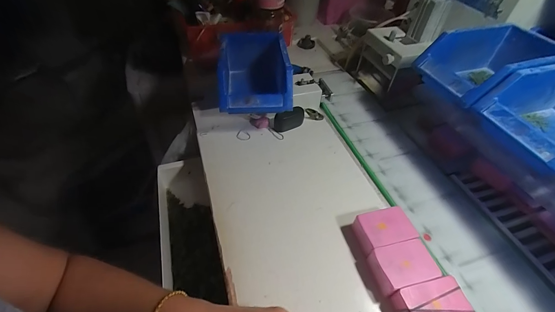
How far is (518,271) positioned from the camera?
353mm

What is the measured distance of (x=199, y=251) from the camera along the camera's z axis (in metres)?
0.461

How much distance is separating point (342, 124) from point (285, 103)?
0.147 metres

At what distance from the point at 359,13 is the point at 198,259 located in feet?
2.843

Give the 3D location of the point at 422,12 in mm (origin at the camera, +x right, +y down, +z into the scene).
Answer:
(283, -280, 529)

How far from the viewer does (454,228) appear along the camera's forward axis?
38.6cm

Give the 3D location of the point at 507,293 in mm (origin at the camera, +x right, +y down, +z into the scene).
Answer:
(279, 167, 330)

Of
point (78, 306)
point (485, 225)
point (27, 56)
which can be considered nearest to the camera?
point (78, 306)

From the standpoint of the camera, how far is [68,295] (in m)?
0.283

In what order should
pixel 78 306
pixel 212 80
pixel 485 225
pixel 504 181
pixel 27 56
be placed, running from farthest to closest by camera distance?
pixel 27 56 > pixel 212 80 > pixel 504 181 > pixel 485 225 > pixel 78 306

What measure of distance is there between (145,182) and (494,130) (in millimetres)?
1446

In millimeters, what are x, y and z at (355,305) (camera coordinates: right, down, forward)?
(93, 177, 322)

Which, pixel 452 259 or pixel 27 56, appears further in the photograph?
pixel 27 56

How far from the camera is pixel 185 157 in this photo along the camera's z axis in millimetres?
529

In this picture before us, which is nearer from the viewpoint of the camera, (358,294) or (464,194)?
(358,294)

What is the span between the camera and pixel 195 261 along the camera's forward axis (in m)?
0.451

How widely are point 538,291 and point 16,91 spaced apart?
1.489m

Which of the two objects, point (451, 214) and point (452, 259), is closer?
point (452, 259)

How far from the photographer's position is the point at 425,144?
50.7 centimetres

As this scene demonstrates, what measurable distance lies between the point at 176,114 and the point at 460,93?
64.0 cm

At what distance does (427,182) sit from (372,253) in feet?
0.582

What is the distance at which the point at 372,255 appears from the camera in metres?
0.345

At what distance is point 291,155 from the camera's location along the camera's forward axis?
47.8cm
